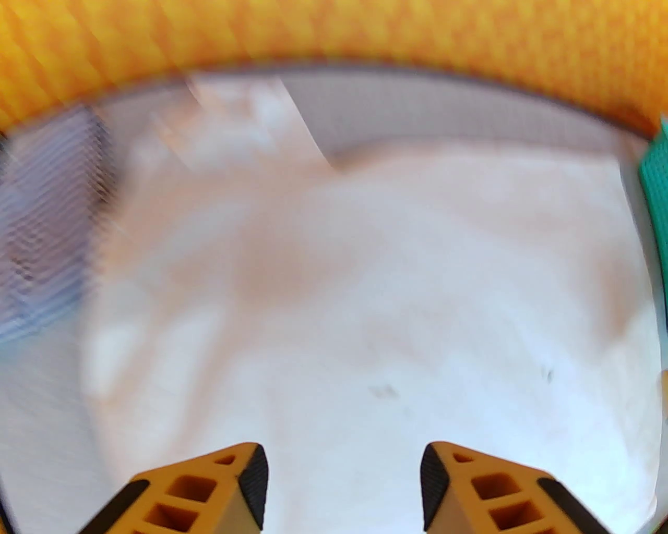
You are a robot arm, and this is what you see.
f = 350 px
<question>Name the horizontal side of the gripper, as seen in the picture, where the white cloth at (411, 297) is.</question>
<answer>right</answer>
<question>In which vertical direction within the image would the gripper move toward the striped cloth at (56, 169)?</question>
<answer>up</answer>
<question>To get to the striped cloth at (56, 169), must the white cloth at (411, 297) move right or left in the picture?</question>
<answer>left</answer>
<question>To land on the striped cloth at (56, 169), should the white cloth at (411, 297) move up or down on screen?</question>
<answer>up</answer>
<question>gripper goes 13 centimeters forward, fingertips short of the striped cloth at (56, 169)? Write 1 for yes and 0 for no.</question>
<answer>1</answer>
